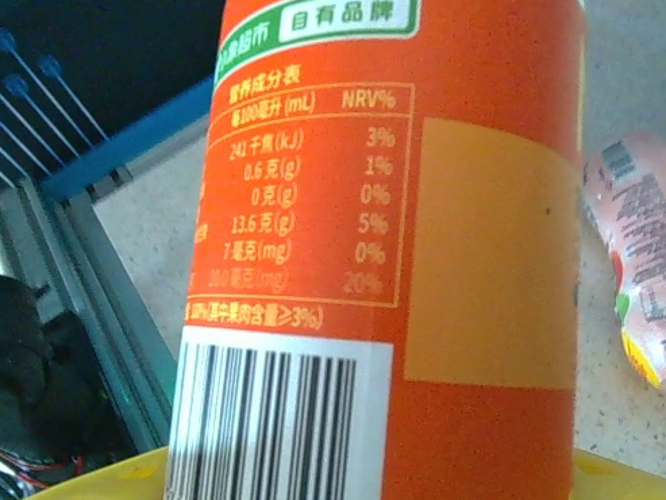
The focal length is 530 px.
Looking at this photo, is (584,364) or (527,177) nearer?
(527,177)

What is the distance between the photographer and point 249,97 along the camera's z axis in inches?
2.79

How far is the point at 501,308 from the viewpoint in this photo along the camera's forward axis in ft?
0.200

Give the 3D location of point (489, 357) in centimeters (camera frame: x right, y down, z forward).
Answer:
(1.8, 1.2, 6.0)

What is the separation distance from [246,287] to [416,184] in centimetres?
2.4

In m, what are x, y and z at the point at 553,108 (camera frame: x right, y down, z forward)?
(0.029, -0.018, 0.069)

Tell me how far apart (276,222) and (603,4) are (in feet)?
1.969

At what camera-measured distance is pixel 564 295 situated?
68 mm

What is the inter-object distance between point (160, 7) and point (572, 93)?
586 mm

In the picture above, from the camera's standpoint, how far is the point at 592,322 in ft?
1.132

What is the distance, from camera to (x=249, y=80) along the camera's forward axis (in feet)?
0.235

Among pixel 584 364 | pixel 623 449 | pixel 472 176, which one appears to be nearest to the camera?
pixel 472 176

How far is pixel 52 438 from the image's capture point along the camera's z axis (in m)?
0.347

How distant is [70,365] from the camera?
428 mm

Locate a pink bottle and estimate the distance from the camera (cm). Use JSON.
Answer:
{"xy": [665, 275], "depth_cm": 28.6}

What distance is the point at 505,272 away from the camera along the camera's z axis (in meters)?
0.062

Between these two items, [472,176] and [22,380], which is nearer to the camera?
[472,176]

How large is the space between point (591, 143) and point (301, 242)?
0.441 m
